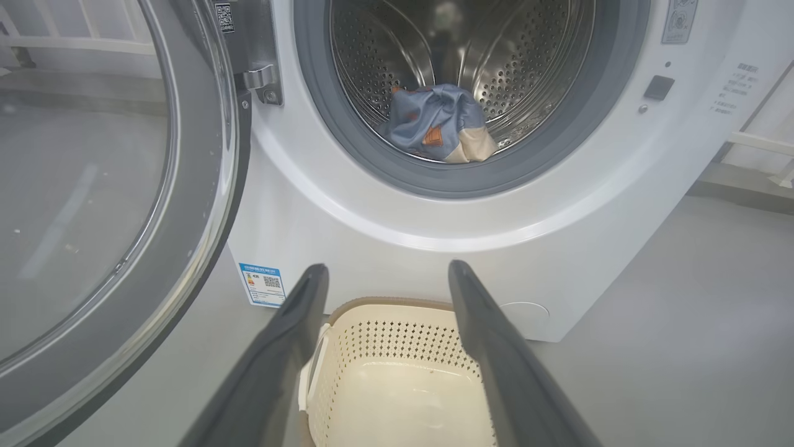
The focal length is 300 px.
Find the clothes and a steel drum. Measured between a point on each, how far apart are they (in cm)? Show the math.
Clothes: at (437, 121), depth ≈ 38.6 cm
Steel drum: at (497, 49), depth ≈ 54.8 cm
Gap in the image plane ≈ 22.8 cm
Depth gap = 54.8 - 38.6 = 16.2 cm
Total distance = √(gap in the image plane² + depth gap²) = √(22.8² + 16.2²) = 28.0 cm
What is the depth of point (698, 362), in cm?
52.6
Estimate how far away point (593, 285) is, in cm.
42.7
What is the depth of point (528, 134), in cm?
36.2
